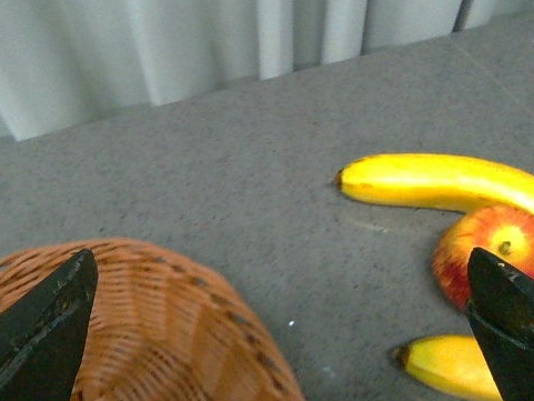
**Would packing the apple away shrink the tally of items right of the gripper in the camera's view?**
yes

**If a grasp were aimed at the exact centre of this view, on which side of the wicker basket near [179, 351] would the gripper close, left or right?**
right

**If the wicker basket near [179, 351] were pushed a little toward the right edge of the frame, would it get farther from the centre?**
no

